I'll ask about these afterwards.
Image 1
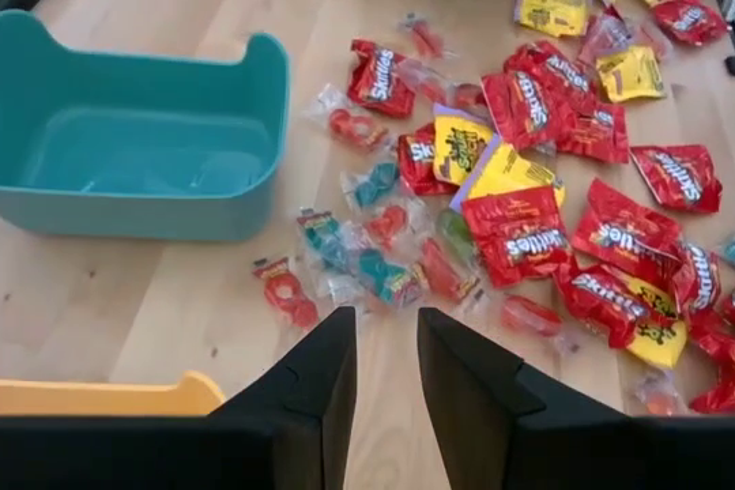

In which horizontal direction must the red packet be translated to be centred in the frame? Left
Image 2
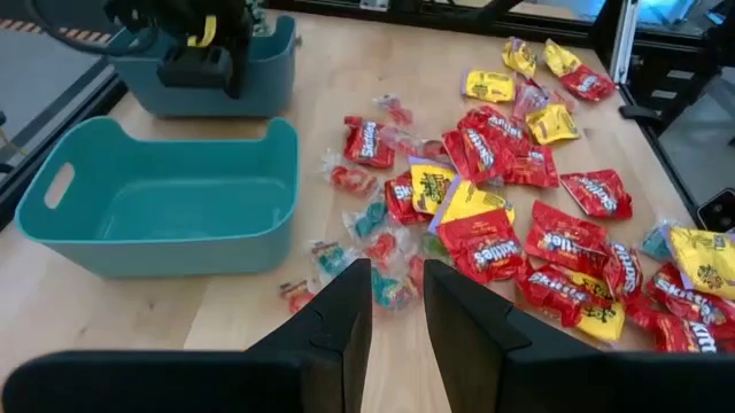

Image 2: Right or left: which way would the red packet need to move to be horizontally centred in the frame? Left
